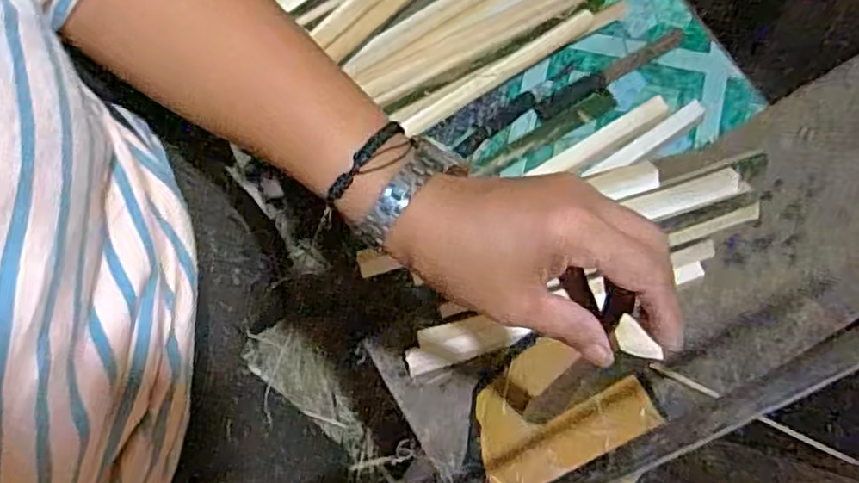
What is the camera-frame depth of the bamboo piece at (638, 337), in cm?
30.5
